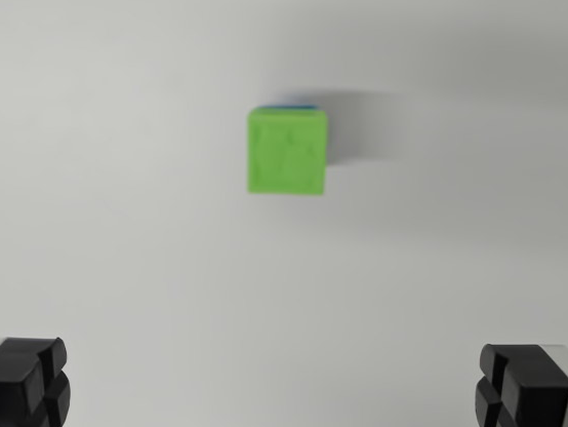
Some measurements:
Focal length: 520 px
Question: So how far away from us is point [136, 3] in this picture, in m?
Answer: 0.433

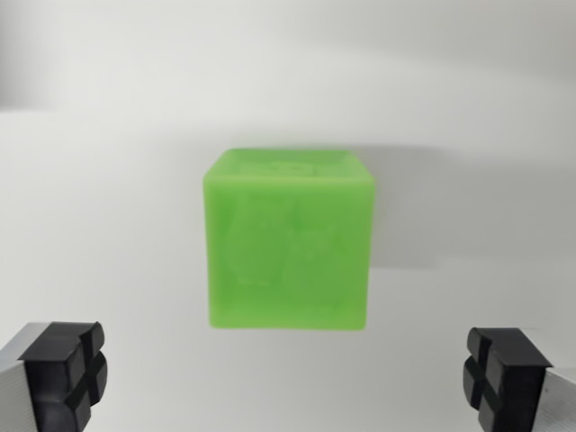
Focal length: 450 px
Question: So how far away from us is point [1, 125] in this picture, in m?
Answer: 0.188

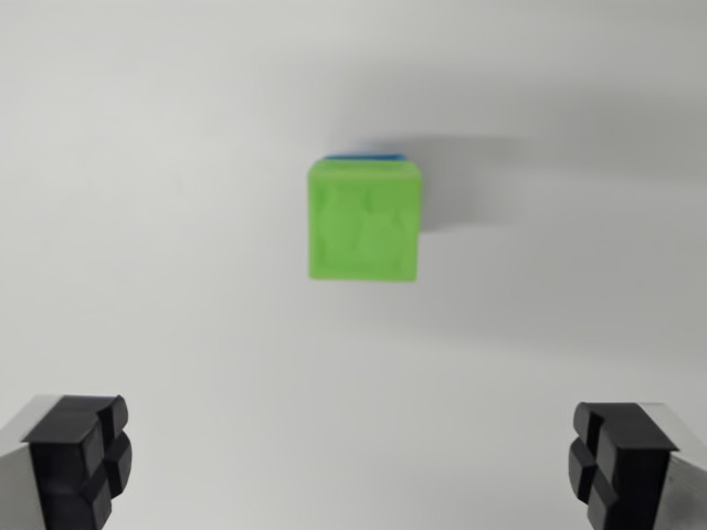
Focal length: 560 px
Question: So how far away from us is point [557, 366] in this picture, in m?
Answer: 0.406

